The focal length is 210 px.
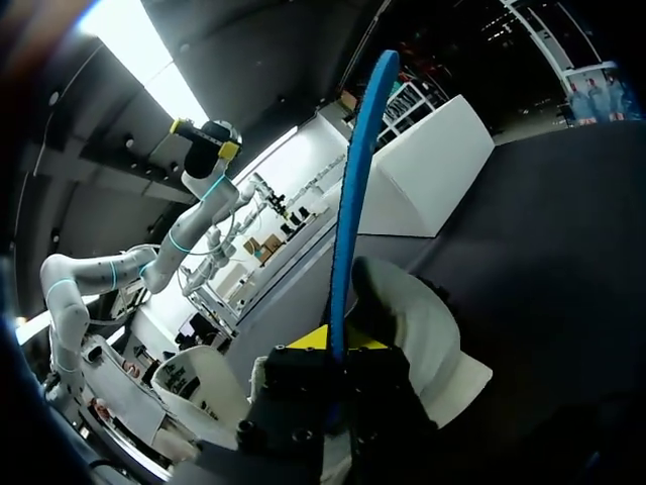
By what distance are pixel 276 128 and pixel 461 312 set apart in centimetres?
507.3

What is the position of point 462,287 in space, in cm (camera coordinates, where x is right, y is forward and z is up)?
(12.8, 18.9, -4.0)

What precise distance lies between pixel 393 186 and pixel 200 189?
1.558 ft

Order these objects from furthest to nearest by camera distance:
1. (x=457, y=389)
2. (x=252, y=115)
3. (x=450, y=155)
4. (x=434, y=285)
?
1. (x=252, y=115)
2. (x=450, y=155)
3. (x=434, y=285)
4. (x=457, y=389)

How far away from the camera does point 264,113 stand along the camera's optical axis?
396.8 cm

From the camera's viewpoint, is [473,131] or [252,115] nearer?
[473,131]

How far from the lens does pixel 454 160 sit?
30.0 cm

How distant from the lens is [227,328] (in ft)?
5.88

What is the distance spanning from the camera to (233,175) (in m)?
4.10

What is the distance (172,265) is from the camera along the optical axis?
0.52 m

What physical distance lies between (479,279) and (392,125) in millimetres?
4039

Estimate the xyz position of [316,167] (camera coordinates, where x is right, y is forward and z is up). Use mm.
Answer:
(-485, 4463, 1810)

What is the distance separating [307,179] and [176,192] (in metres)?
2.79

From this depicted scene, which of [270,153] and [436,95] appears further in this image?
[270,153]

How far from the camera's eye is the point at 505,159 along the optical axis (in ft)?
0.91

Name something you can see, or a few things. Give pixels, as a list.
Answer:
- shoe [424, 334]
- insole [355, 182]

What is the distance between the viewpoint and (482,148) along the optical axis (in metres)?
0.33

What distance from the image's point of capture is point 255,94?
3.09m
